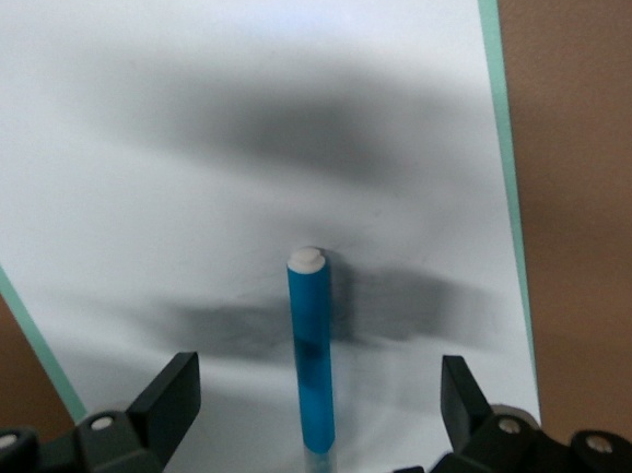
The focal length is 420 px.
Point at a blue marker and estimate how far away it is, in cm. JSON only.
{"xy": [307, 268], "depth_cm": 17.0}
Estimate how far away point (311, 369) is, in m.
0.184
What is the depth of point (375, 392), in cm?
20.3
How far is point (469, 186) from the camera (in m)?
0.172
